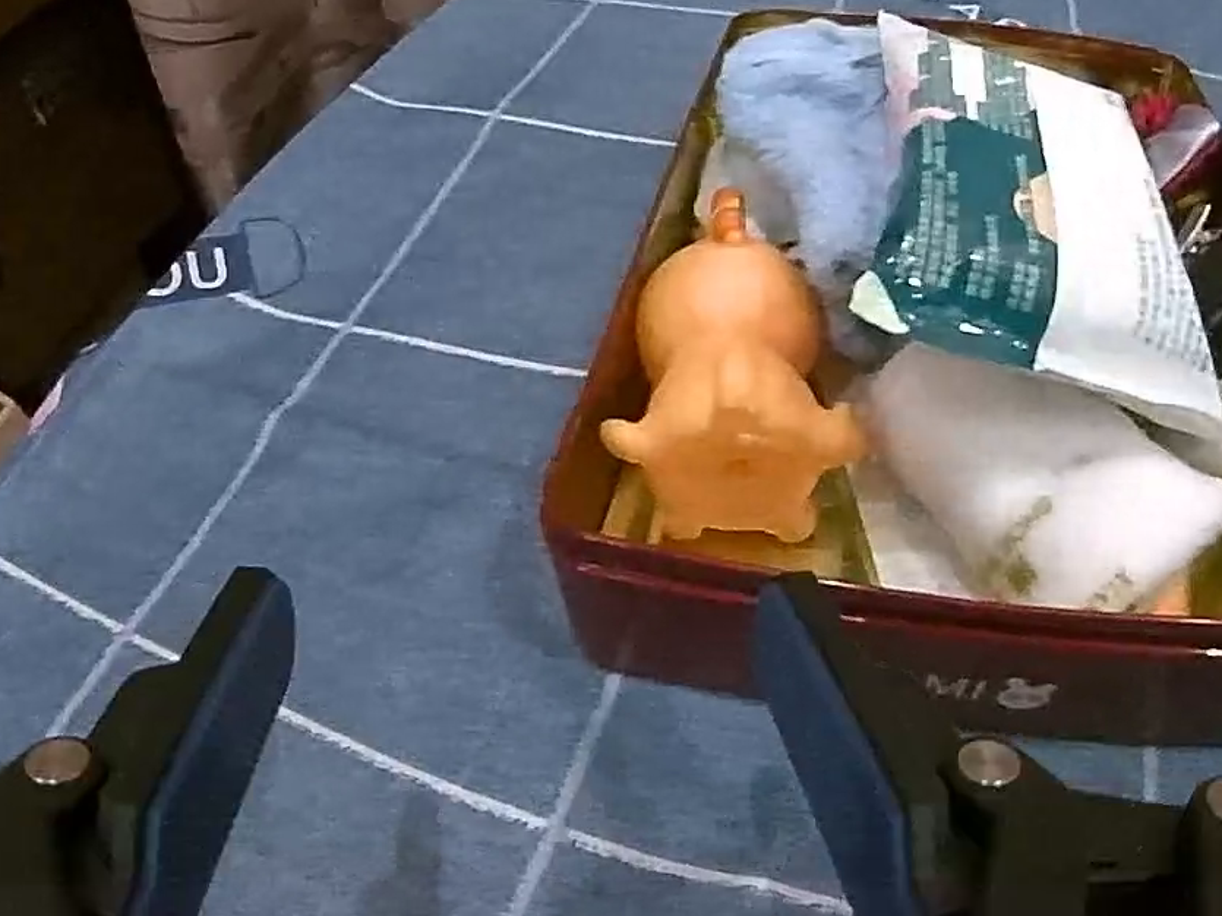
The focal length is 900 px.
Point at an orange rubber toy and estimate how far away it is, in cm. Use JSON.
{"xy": [736, 391], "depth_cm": 18.1}
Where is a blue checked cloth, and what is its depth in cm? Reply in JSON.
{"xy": [319, 471], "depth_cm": 24.9}
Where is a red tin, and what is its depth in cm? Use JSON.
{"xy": [963, 647], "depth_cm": 14.2}
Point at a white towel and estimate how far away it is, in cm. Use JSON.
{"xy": [1051, 486], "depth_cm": 15.1}
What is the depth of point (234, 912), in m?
0.16
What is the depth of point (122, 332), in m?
0.30
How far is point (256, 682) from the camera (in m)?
0.10
